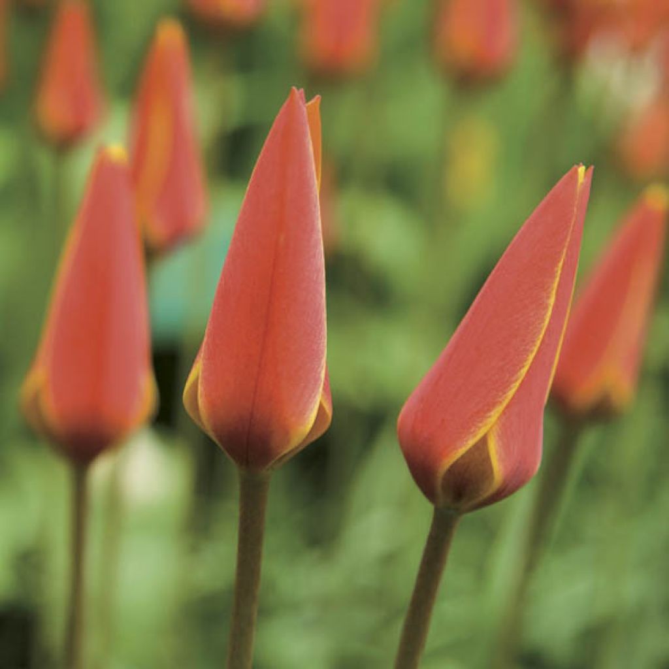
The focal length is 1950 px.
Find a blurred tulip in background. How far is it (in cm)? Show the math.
Location: (166, 145)
Edges: (164, 19), (168, 249)
Size in the image = √((168 - 164)² + (249 - 19)²) = 230 px
Real size ≈ 4.8 cm
Distance = focal length · real size / size in the image = 1950 · 4.8 / 230 = 40.7 cm
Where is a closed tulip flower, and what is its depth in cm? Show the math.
Location: (96, 326)
Edges: (80, 463), (115, 149)
Size in the image = √((115 - 80)² + (463 - 149)²) = 316 px
Real size ≈ 5.4 cm
Distance = focal length · real size / size in the image = 1950 · 5.4 / 316 = 33.3 cm
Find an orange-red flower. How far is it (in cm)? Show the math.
Location: (269, 308)
Edges: (250, 469), (296, 91)
Size in the image = √((296 - 250)² + (469 - 91)²) = 381 px
Real size ≈ 5.5 cm
Distance = focal length · real size / size in the image = 1950 · 5.5 / 381 = 28.1 cm
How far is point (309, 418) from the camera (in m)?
0.287
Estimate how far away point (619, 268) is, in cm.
35.9
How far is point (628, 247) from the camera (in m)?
0.357
